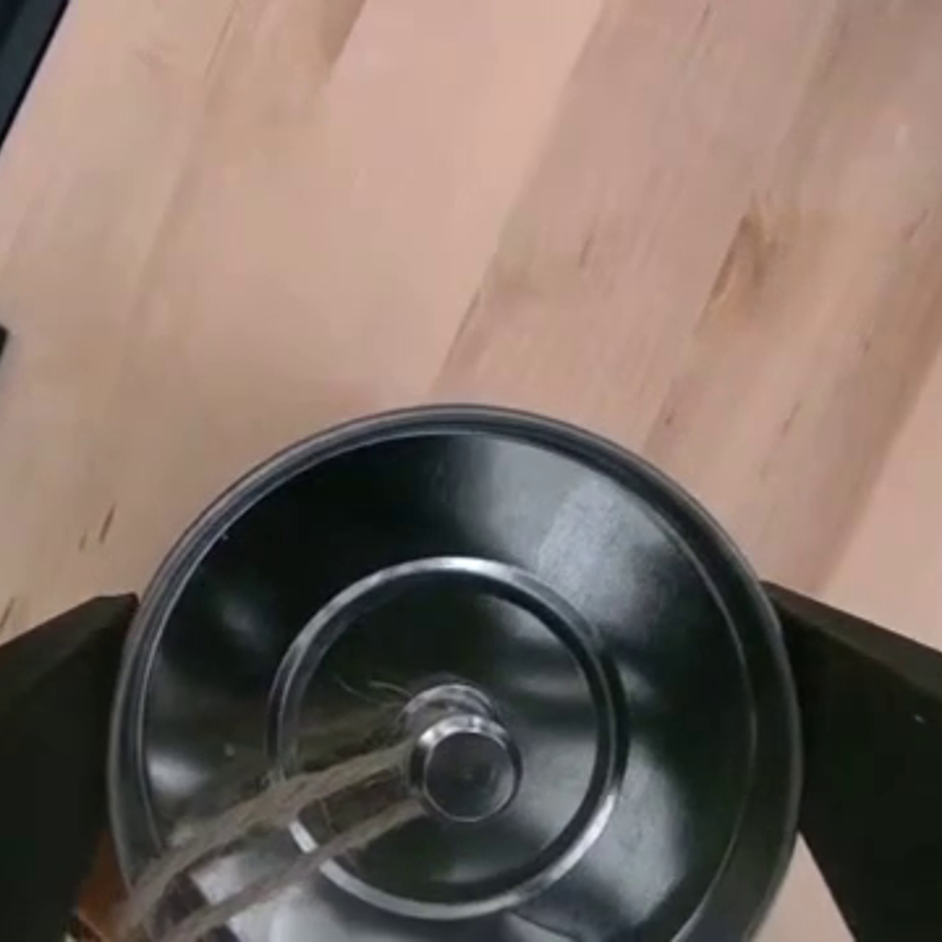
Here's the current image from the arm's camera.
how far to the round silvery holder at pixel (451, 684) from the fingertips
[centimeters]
about 1.4 centimeters
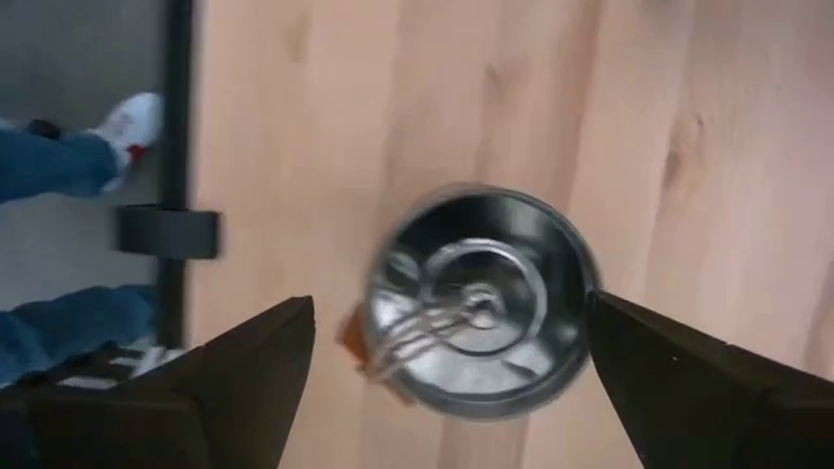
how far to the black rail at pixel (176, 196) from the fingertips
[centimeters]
about 18.7 centimeters
